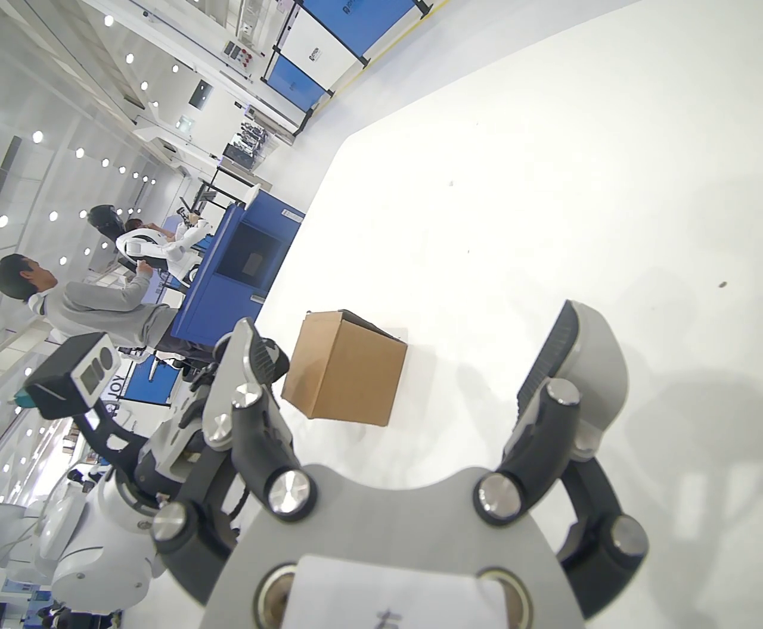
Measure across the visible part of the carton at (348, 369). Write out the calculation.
True size ≈ 10.5 cm
Edge pixels: (292, 355), (398, 383)
Size in the image = √((398 − 292)² + (383 − 355)²) = 110 px
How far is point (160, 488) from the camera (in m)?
0.20
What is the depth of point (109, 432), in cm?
20.7
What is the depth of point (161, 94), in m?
4.39
